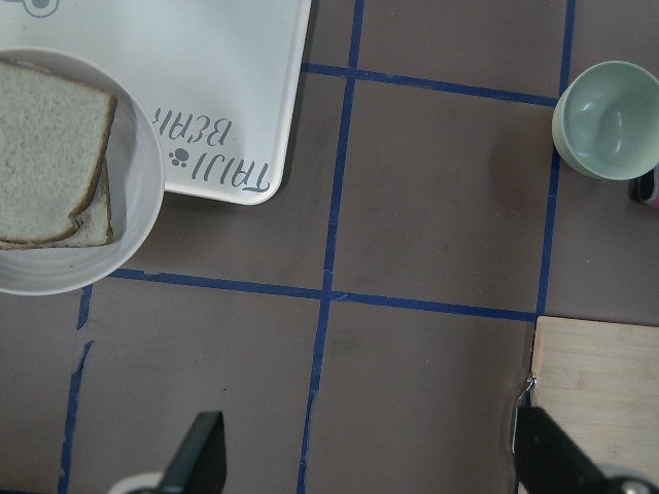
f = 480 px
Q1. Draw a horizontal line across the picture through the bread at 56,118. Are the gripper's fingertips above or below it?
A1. Below

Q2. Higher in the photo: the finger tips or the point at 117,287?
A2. The point at 117,287

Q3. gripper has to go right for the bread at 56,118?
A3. No

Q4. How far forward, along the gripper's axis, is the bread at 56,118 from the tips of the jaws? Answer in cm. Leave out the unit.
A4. 21.4

